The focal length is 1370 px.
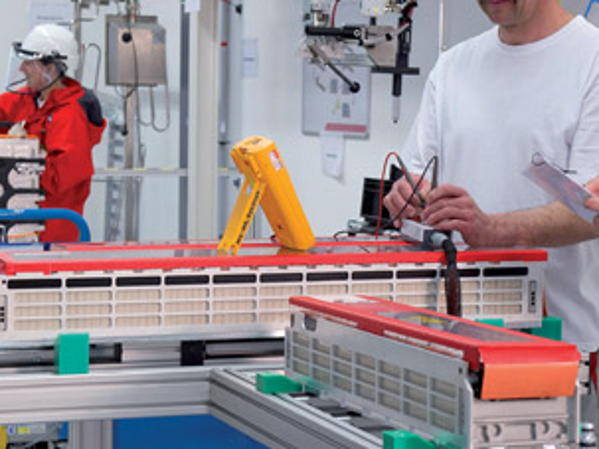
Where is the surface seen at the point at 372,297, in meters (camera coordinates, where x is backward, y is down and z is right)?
(-2.37, 0.13, 0.13)

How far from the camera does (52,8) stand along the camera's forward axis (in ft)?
32.9

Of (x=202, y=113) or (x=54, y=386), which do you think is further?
(x=202, y=113)

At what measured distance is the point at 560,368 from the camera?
5.58ft

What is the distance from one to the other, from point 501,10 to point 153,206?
21.5ft

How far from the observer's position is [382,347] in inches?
73.7

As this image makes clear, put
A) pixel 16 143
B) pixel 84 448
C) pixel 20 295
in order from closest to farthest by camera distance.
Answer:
pixel 20 295 → pixel 84 448 → pixel 16 143

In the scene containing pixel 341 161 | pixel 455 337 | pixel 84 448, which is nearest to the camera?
pixel 455 337

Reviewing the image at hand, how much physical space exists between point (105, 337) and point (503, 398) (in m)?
0.80

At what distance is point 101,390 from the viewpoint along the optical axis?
7.19 ft

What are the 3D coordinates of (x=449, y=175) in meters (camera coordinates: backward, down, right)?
(-2.90, -0.10, 0.32)

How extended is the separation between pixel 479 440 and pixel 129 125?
258 inches

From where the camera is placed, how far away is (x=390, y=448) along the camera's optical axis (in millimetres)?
1744

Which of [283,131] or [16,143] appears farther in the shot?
[283,131]

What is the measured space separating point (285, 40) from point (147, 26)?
1.13 metres

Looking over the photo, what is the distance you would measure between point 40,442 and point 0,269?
2530mm

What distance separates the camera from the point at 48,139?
579 centimetres

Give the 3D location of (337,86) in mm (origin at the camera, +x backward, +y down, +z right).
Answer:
(-6388, -643, 174)

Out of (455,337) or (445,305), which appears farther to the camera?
(445,305)

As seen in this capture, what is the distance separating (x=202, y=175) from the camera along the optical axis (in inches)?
280

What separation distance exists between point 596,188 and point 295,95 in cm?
491

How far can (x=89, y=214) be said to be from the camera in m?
9.75

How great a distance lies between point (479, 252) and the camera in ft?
8.13
